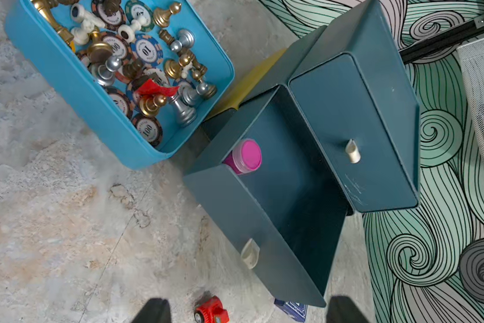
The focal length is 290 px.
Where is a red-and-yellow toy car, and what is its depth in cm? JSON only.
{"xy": [212, 315], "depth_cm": 33.4}
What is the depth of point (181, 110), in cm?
36.9
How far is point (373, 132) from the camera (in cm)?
30.3
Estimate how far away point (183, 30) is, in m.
0.401
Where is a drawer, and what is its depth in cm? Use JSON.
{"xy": [331, 92], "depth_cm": 30.0}
